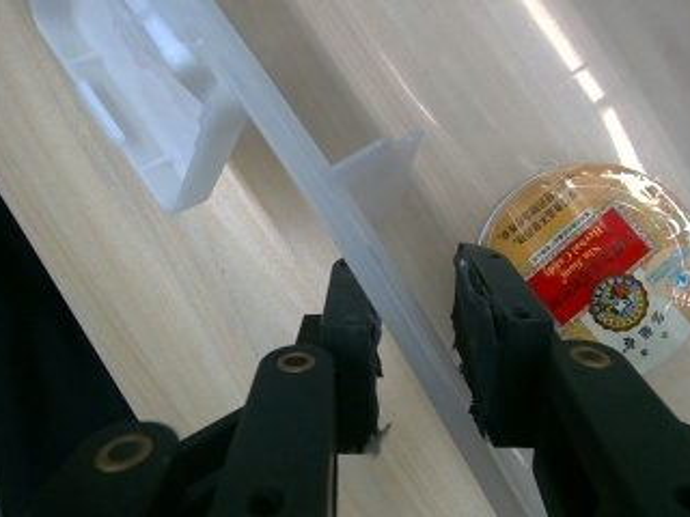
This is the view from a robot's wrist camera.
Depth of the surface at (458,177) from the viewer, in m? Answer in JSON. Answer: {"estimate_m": 0.170}
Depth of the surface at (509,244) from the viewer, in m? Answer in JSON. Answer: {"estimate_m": 0.143}
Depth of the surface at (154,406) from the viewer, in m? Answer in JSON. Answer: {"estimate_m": 0.182}
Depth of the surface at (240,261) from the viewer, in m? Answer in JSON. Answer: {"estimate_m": 0.178}
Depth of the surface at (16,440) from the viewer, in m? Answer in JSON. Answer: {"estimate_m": 0.234}
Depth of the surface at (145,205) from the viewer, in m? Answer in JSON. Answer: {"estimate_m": 0.182}
